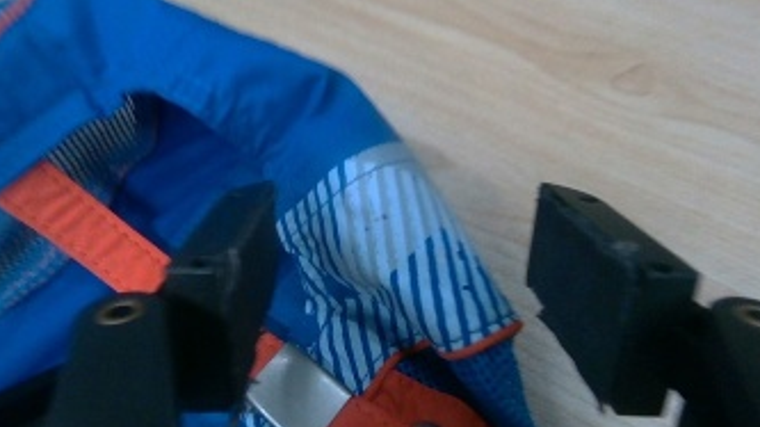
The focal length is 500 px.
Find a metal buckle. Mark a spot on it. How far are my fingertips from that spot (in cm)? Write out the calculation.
Where the fingertips would meet: pixel (394, 227), depth ≈ 11.2 cm
Metal buckle: pixel (295, 393), depth ≈ 10.6 cm
Ahead = object depth − fingertip depth = 10.6 − 11.2 = -0.6 cm
Right of the fingertips ≈ -2.2 cm
Down from the fingertips ≈ 3.6 cm
Straight-line distance = √(ahead² + right² + down²) = √((-0.6)² + (-2.2)² + 3.6²) = 4.3 cm
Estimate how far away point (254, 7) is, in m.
0.192
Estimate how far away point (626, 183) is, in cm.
14.5
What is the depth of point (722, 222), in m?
0.137
